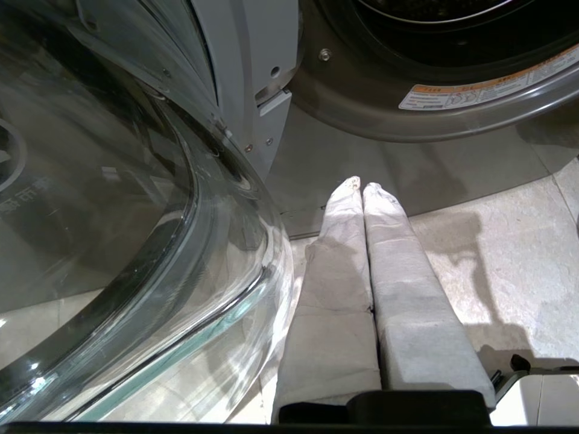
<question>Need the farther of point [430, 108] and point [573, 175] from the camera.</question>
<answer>Point [573, 175].</answer>
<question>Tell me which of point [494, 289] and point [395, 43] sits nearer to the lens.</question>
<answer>Point [395, 43].</answer>
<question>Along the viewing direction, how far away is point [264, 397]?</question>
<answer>About 25.5 in.</answer>
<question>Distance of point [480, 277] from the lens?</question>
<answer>About 27.3 in.</answer>
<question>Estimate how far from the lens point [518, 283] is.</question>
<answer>About 26.9 in.</answer>
